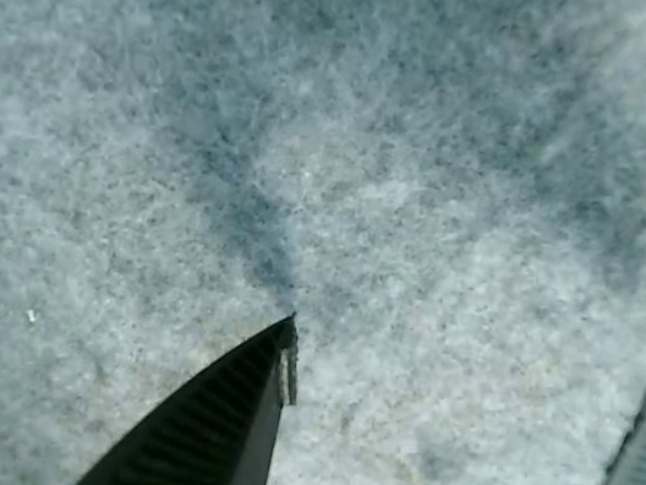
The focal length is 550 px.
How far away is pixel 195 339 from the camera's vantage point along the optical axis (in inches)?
6.70

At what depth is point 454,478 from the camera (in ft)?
0.554

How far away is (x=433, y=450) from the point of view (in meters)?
0.168

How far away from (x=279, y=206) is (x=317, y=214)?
11 mm

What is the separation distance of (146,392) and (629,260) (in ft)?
0.488

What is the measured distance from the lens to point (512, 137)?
14.8cm

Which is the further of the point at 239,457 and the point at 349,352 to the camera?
the point at 349,352

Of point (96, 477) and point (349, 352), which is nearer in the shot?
point (96, 477)

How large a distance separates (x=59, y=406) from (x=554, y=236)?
0.533ft

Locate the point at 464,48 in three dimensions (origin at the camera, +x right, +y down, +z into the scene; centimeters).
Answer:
(3.7, -5.0, 14.5)

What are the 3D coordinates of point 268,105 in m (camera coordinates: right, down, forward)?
(-0.015, -0.037, 0.153)

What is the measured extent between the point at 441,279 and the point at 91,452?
5.04 inches

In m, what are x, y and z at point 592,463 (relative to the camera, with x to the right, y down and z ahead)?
(0.081, 0.066, 0.164)

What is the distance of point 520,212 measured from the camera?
0.152 m

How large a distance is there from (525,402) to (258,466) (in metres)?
0.092

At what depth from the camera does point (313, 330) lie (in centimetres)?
16.5

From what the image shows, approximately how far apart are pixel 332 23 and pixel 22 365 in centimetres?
14.2

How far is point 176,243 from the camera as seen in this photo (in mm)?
164

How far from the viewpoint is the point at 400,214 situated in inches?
6.09

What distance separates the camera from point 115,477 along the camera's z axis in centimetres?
8.3
